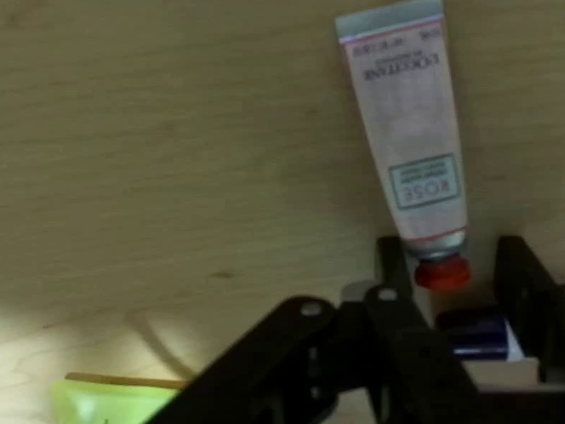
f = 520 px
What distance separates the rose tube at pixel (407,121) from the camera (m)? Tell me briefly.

The camera sees the rose tube at pixel (407,121) at a depth of 0.15 m.

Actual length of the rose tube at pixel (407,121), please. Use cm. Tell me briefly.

The estimate for the length of the rose tube at pixel (407,121) is 9 cm.

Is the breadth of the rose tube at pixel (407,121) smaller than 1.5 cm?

no

